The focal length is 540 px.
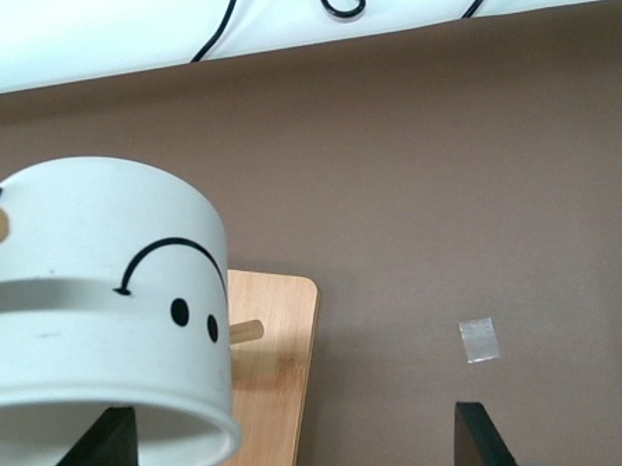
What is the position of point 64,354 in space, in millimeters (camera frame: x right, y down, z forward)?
(-62, 30, 138)

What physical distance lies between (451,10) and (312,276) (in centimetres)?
28.3

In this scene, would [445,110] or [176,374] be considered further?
[445,110]

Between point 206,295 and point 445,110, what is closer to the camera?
point 206,295

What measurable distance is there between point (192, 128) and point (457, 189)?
0.811 feet

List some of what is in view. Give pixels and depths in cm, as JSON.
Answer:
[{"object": "cup", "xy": [77, 306], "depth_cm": 14.6}]

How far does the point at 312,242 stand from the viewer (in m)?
0.447

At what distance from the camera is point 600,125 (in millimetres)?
424

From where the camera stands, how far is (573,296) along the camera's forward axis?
1.289 feet

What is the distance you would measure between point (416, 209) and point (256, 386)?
187mm

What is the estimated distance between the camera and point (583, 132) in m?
0.426

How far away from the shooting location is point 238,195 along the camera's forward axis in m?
0.473

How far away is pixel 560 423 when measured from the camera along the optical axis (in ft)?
1.219

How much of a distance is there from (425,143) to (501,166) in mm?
65

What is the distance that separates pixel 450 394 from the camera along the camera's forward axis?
0.392m

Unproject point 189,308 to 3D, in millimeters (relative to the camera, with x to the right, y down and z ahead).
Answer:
(-36, 23, 165)

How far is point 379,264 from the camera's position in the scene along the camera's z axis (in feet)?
1.412

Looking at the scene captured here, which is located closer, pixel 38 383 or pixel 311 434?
pixel 38 383
